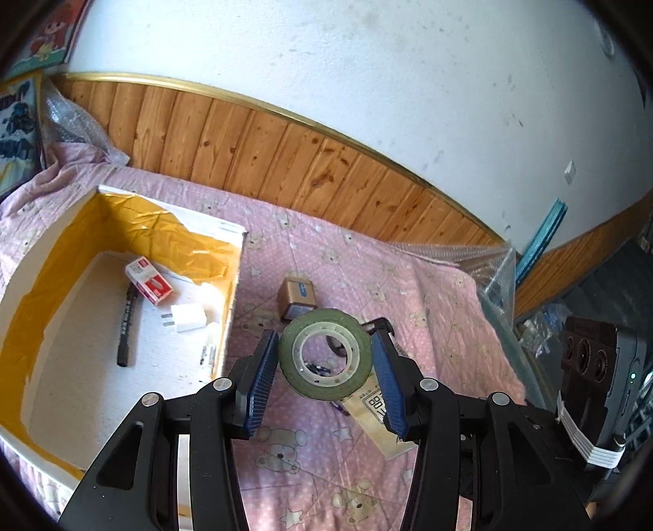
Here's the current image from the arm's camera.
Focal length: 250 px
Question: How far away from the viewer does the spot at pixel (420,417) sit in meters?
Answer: That's 0.067 m.

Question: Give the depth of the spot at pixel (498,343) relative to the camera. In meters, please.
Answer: 0.650 m from the camera.

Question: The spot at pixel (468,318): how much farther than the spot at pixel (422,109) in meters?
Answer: Around 0.176 m, I think.

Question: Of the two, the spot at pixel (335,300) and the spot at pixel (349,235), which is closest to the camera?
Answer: It's the spot at pixel (335,300).

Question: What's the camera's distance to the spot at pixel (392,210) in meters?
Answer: The camera is 0.693 m from the spot at pixel (392,210).

